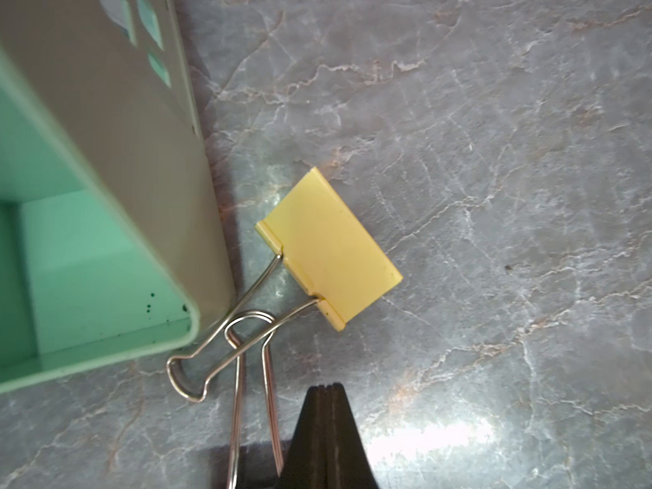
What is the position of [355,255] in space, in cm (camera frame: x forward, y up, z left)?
(10.2, -0.4, -1.1)

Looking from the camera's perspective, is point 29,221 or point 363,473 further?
point 29,221

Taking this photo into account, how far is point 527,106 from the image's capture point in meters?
0.13

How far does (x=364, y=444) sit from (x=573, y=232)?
13.5 cm

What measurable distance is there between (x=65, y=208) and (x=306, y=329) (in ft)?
0.36

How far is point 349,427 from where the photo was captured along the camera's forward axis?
73 millimetres

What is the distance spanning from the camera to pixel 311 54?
12.5cm

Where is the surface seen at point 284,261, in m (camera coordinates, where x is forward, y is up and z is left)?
(0.108, -0.006, 0.016)

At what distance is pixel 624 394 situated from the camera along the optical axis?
13.2 centimetres

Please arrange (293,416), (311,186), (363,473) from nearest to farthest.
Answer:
(363,473)
(311,186)
(293,416)

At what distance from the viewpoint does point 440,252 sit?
127 mm

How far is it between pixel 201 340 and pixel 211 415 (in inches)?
1.19

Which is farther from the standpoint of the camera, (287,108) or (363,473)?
(287,108)

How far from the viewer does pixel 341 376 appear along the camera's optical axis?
0.12m

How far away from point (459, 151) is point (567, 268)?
7.4 cm

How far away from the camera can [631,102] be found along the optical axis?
0.443 ft

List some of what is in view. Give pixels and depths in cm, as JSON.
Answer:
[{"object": "marbled bench", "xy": [530, 212], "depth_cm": 13.0}, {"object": "yellow binder clip", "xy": [329, 250], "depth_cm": 10.4}]

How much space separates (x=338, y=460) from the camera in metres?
0.06
